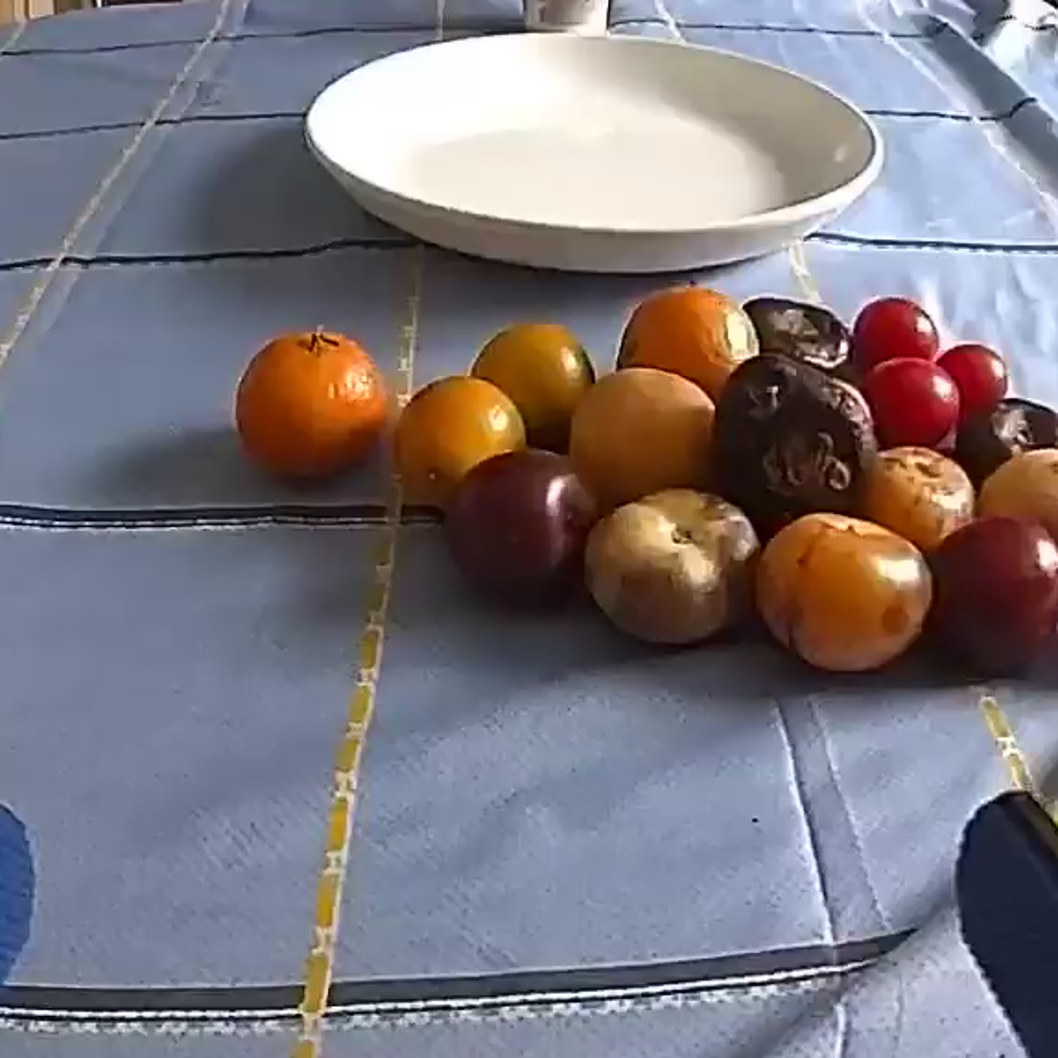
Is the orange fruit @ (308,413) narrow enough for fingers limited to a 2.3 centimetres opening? No
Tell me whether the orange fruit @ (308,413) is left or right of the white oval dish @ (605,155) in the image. left
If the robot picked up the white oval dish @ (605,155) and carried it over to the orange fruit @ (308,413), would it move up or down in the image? down
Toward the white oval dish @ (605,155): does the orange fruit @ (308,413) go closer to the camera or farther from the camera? farther
